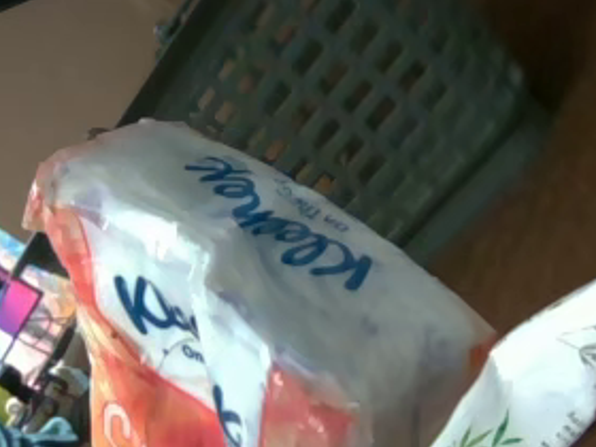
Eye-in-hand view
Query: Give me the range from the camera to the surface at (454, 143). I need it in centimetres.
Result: That's 54.2 centimetres.
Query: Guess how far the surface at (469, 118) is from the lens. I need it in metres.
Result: Roughly 0.535 metres.
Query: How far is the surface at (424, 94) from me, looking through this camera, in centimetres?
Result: Roughly 52.4 centimetres from the viewpoint.
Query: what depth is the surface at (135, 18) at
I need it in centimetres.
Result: I'd estimate 82.7 centimetres.
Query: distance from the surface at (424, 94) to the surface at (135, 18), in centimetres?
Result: My estimate is 44.2 centimetres.
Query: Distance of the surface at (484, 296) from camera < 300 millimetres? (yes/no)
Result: No.
